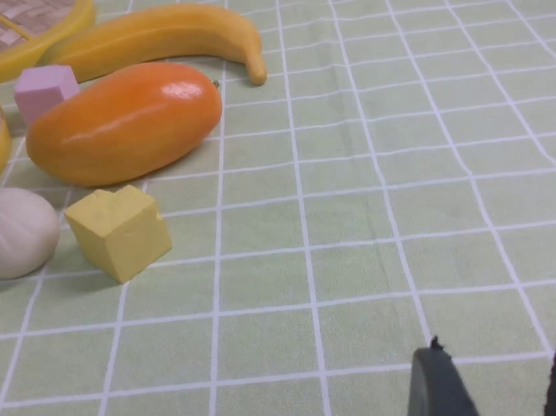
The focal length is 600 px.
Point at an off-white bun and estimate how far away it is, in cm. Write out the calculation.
Location: (8, 229)
Opposite edges: (8, 187), (8, 278)
Apparent size = 278 - 187 = 91 px
Actual size ~ 4.8 cm
Distance from the camera = focal length * actual size / apparent size = 600 * 4.8 / 91 = 31.6 cm
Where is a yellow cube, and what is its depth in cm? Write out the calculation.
Location: (117, 222)
Opposite edges: (97, 190), (143, 268)
Apparent size = sqrt((143 - 97)**2 + (268 - 190)**2) = 91 px
Actual size ~ 4.7 cm
Distance from the camera = focal length * actual size / apparent size = 600 * 4.7 / 91 = 31.0 cm
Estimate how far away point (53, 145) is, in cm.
35.0
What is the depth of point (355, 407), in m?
0.244
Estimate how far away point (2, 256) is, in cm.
30.5
